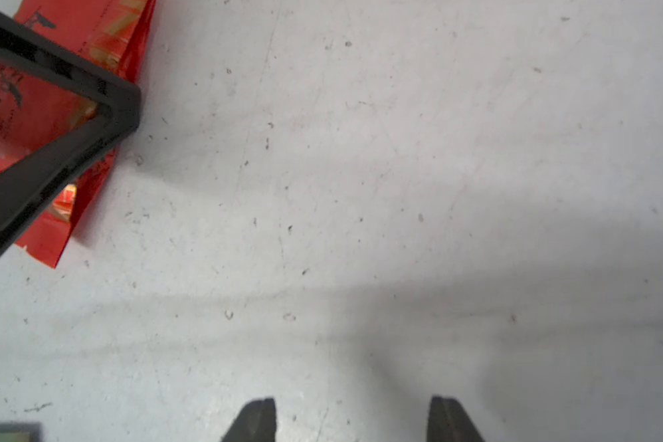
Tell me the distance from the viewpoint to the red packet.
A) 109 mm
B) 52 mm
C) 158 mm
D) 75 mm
C) 158 mm
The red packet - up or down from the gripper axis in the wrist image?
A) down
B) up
B) up
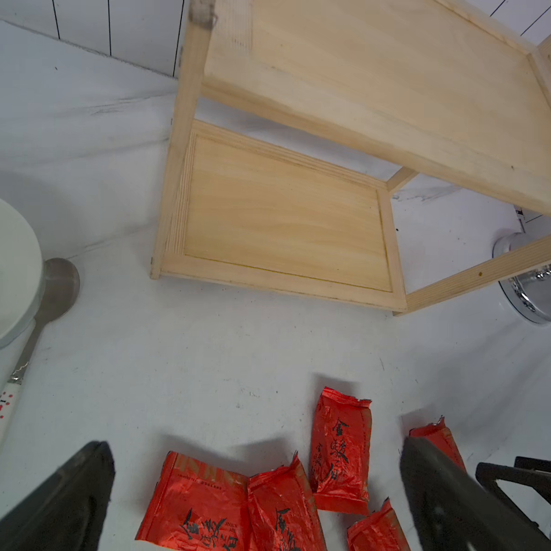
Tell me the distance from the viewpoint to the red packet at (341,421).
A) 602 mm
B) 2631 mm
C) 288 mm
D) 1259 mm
C) 288 mm
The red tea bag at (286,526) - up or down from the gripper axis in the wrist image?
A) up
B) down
B) down
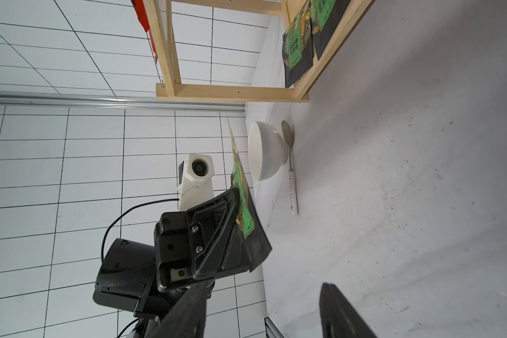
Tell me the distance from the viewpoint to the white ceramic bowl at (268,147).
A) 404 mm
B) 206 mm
A) 404 mm
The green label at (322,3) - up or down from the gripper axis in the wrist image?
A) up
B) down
A) up
